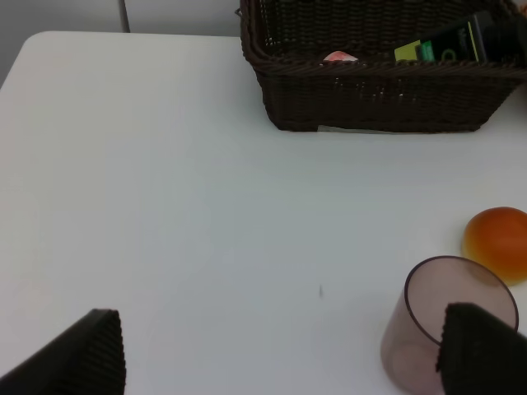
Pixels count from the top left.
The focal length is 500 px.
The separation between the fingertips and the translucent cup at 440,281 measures 24.2 centimeters.
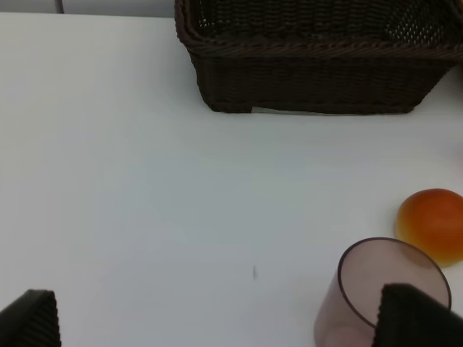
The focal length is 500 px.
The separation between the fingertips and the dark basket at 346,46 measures 40.2 centimeters.
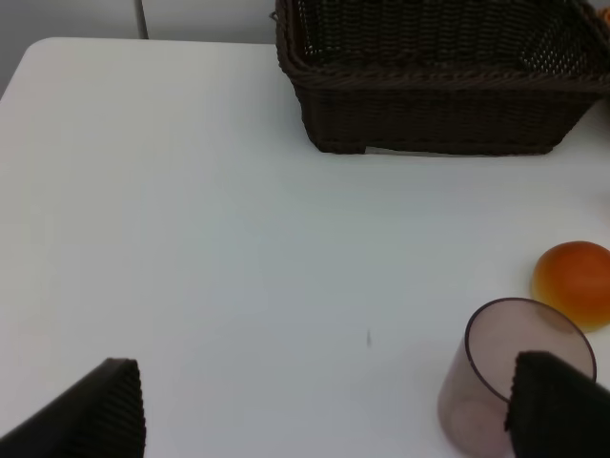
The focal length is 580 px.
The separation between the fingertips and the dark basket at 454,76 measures 39.7 centimeters.
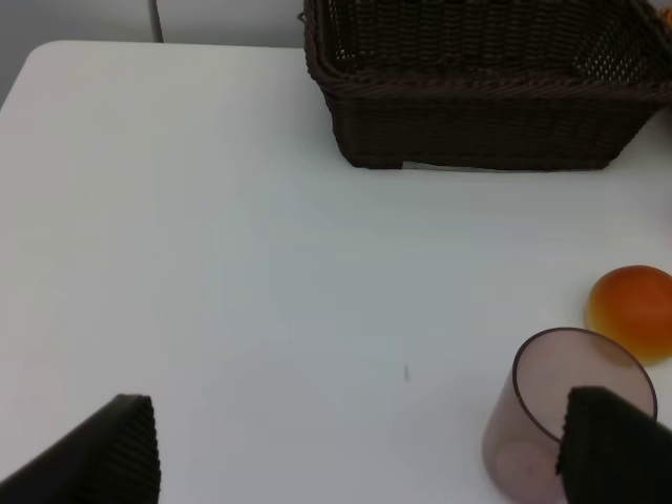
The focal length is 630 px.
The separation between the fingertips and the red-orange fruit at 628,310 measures 33.4 centimeters.
